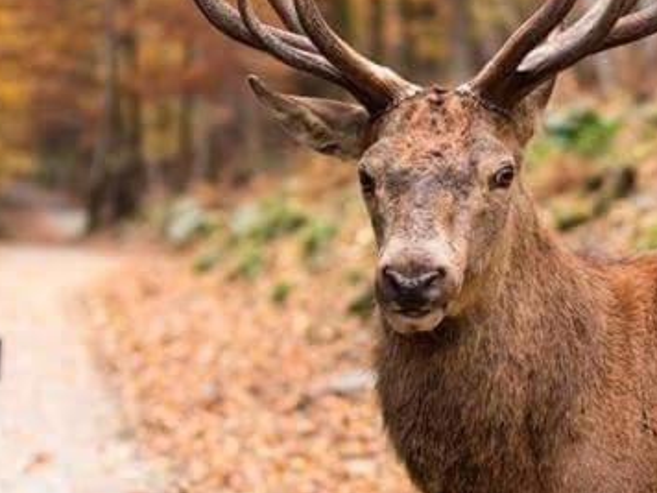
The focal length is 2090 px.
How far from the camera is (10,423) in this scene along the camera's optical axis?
52.1 feet

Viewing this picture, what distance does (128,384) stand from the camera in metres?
18.2

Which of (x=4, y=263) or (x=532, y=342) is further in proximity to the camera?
(x=4, y=263)

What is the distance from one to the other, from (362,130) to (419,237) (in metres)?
0.76

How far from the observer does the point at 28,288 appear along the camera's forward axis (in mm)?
27486

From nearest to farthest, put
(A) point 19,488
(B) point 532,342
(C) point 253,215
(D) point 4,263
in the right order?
1. (B) point 532,342
2. (A) point 19,488
3. (C) point 253,215
4. (D) point 4,263

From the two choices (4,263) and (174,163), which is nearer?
(4,263)

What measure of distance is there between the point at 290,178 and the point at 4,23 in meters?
10.2

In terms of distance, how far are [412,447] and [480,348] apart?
37cm

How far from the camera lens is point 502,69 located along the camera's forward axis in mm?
6496

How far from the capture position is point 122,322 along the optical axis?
2294cm

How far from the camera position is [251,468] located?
14.2 metres

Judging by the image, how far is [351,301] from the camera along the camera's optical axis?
18009 millimetres

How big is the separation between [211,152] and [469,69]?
498 inches

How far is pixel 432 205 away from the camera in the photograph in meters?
6.17

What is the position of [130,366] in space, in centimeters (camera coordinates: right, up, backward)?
(-183, -110, -1934)

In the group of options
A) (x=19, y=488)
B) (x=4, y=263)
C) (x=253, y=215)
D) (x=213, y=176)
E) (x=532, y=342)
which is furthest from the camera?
(x=213, y=176)

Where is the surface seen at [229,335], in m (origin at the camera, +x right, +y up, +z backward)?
(-0.94, -0.85, -19.99)

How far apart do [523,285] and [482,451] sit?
21.7 inches

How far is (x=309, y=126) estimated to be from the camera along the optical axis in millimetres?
6776

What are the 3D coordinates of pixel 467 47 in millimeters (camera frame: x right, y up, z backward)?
(2094, 2995, -31311)

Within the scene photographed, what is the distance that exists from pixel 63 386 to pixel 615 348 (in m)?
12.0
